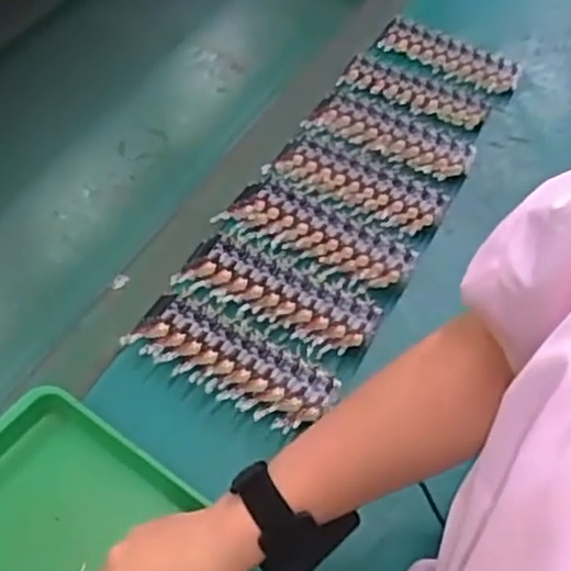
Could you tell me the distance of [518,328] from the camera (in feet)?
1.21

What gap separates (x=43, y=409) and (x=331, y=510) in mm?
256

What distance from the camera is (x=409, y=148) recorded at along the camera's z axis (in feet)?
2.63

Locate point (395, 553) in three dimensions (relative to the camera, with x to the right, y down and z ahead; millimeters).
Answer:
(83, 203, 557)

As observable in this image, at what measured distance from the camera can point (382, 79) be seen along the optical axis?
2.851 feet

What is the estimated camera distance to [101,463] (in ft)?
1.82

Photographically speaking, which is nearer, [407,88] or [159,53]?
[407,88]

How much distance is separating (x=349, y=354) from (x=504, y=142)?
36.1 centimetres

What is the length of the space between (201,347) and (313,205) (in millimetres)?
196

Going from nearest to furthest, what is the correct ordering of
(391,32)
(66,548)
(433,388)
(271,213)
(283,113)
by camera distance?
(433,388)
(66,548)
(271,213)
(283,113)
(391,32)

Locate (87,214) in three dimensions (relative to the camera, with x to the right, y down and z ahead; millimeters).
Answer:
(-200, -71, 745)

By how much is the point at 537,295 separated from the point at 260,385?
294mm

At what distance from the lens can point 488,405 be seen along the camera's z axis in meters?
0.41

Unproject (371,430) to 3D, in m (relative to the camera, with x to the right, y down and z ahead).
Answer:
(0.047, 0.080, 0.407)

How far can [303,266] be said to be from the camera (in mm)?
684

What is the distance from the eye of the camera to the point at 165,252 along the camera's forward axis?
702mm

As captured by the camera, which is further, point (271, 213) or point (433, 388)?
point (271, 213)

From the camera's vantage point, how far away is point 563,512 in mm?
238

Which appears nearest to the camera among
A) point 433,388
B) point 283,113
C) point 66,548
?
point 433,388

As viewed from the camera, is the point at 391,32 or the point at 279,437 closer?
the point at 279,437

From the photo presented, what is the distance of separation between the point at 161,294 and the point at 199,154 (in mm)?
219

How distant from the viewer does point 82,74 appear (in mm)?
938
